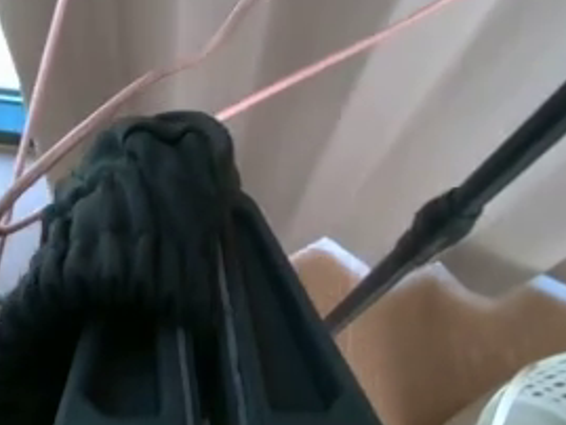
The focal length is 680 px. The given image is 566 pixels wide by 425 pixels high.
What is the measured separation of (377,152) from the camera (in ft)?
3.470

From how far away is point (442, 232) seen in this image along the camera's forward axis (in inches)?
19.65

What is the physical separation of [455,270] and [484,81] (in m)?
0.581

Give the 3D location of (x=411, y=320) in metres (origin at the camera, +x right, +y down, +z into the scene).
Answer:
(0.237, 0.209, 1.383)

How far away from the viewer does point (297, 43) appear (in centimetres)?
78.8

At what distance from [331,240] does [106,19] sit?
0.749 meters

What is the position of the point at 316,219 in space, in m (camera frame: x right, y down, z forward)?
(0.052, 0.014, 1.197)

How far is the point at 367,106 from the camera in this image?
0.829 meters

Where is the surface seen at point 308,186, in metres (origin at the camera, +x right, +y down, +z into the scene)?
(0.032, -0.036, 1.000)

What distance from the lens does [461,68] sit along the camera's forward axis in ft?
2.821

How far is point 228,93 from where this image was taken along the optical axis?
87.7 centimetres

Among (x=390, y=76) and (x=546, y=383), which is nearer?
(x=390, y=76)

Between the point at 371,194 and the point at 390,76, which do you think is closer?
the point at 390,76

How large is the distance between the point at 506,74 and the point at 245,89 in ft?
0.974

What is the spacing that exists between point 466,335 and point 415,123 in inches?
22.45

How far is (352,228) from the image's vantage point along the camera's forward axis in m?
1.302

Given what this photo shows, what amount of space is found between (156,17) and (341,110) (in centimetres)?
24.1

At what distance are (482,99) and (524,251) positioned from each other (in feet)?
1.383

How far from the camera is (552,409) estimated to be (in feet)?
4.283

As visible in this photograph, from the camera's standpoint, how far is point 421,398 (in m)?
1.325
